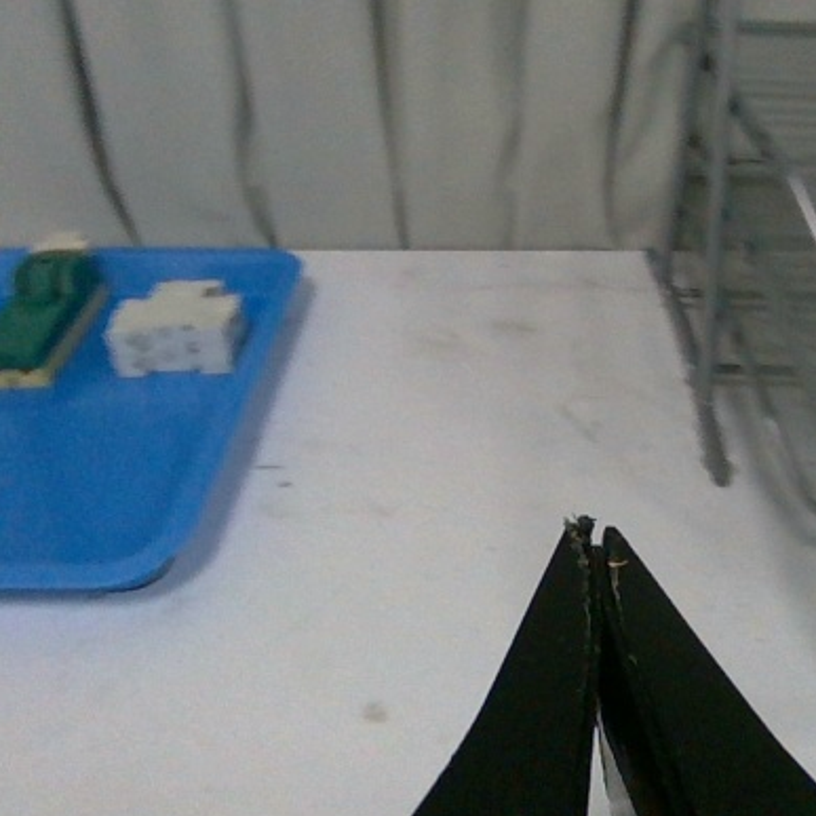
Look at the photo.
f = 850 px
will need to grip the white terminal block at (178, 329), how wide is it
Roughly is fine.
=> ~9 centimetres
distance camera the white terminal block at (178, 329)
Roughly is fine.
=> ~55 centimetres
